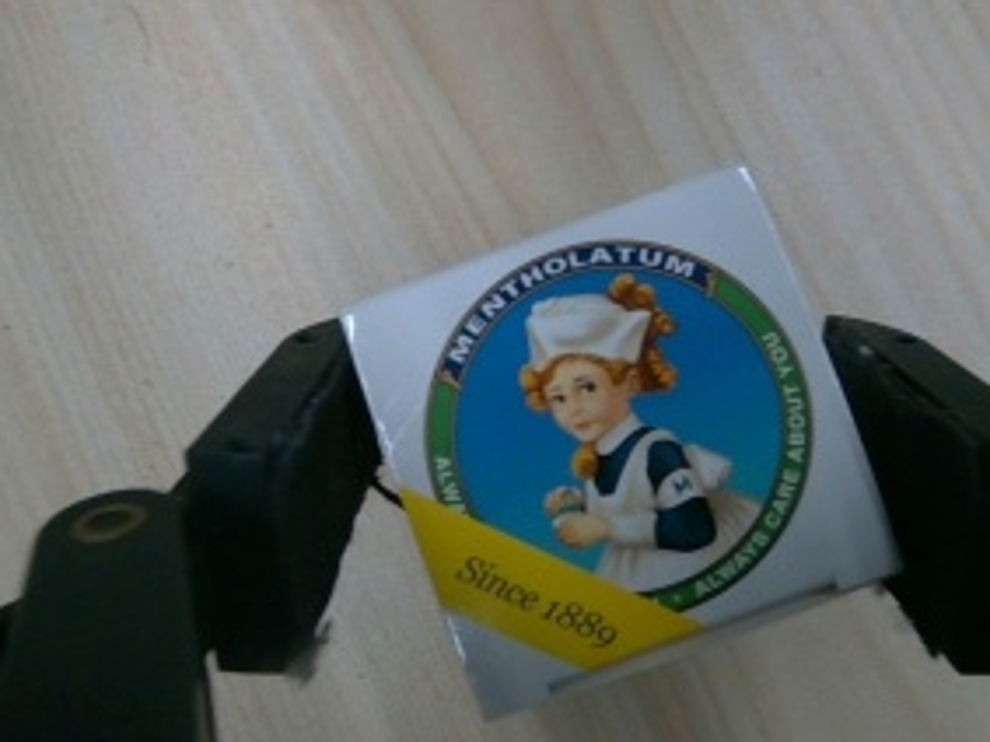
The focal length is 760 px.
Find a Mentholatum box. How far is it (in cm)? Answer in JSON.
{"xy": [620, 446], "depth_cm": 8.2}
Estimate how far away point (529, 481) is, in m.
0.08
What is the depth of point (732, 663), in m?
0.14
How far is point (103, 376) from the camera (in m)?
0.14
